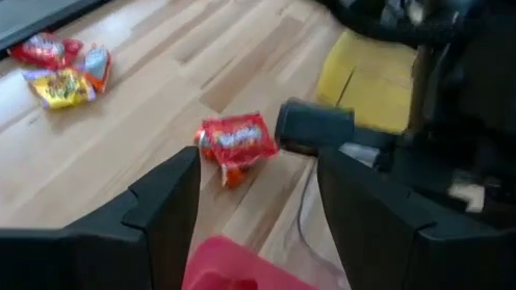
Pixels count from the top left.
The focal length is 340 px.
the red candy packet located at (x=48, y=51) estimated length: 7.6 cm
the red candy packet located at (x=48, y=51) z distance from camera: 44.5 cm
